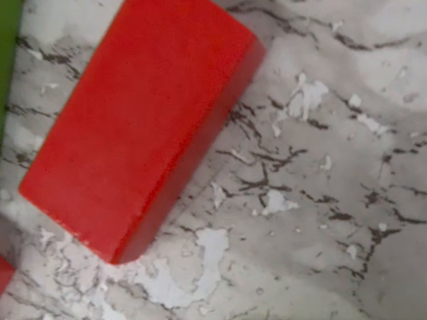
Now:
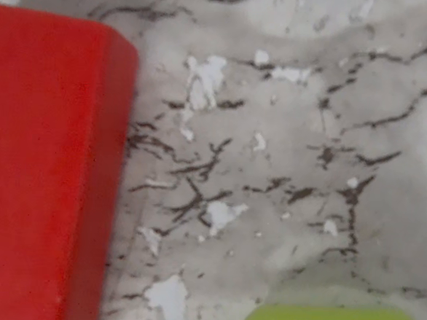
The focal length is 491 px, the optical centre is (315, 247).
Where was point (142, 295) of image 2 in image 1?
[194, 232]
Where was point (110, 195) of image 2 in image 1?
[202, 150]
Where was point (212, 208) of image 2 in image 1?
[272, 194]
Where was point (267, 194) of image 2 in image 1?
[316, 204]
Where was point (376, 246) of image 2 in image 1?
[379, 281]
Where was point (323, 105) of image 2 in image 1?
[386, 159]
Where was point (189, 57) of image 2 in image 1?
[301, 74]
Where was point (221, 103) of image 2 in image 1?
[310, 119]
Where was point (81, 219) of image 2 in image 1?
[177, 163]
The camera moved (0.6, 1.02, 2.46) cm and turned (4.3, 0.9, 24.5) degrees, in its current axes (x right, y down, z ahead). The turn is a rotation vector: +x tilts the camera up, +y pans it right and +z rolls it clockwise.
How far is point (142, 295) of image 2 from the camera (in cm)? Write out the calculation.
Same point in image 1: (194, 232)
Lens distortion: small
Without the rotation = (194, 232) rotated by (-4.3, -0.9, -24.5) degrees = (198, 321)
Shift in x = 198 - 142 = 56 px
Pixels from centre = 198 - 315 = -117 px
Depth = (focal length × move right - pixels from centre × move ahead) / shift = (491 × 0.6 - (-117) × 2.46) / 56 = (294.6 - (-287.82)) / 56 = 582.42 / 56 = 10.4 cm
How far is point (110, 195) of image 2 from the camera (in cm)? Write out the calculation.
Same point in image 1: (202, 150)
Lens distortion: small, but non-square pixels can throw off triangulation
Depth by eye ≈ 9.7 cm
